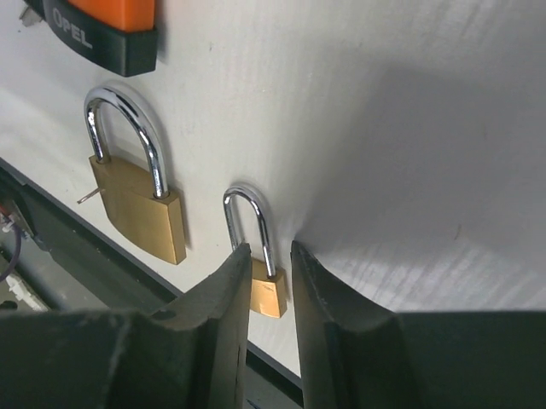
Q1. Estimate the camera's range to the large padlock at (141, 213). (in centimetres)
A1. 18.8 centimetres

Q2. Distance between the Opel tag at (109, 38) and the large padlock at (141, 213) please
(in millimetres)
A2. 99 millimetres

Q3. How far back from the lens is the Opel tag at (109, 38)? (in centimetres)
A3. 11.2 centimetres

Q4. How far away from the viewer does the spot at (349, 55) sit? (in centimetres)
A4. 9.1 centimetres

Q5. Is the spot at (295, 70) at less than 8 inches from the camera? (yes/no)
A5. yes

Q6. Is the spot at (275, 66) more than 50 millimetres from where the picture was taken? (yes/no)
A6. yes

